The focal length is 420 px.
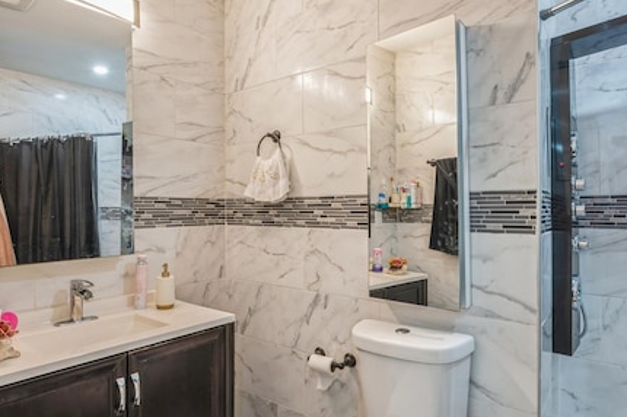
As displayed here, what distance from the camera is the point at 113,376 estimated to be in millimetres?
1396

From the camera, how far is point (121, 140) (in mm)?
1947

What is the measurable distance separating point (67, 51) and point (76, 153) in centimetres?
40

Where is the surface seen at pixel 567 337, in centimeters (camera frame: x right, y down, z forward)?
(101, 51, 159)

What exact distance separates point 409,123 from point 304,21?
812mm

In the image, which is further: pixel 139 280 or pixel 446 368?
pixel 139 280

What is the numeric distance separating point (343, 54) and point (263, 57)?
0.51 m

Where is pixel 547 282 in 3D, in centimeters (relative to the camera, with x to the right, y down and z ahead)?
(85, 27, 147)

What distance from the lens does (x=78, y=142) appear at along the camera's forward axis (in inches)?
70.8

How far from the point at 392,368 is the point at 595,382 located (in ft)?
3.57

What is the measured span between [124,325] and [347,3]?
5.45ft

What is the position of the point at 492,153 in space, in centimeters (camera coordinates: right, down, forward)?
(62, -19, 144)

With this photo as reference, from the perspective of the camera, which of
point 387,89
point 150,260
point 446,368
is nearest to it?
point 446,368

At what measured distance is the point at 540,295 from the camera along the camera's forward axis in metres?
1.32

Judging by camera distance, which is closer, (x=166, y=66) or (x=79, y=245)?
(x=79, y=245)

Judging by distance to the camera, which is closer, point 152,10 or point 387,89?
point 387,89

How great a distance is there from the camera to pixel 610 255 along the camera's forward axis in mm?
1763

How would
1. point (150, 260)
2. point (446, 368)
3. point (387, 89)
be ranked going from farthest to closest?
1. point (150, 260)
2. point (387, 89)
3. point (446, 368)

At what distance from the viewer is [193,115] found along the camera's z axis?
2.25 meters

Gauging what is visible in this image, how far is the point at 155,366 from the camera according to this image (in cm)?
151

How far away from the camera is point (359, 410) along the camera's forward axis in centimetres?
175

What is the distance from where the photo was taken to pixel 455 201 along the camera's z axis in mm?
1438

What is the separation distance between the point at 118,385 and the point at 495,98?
1.60 metres
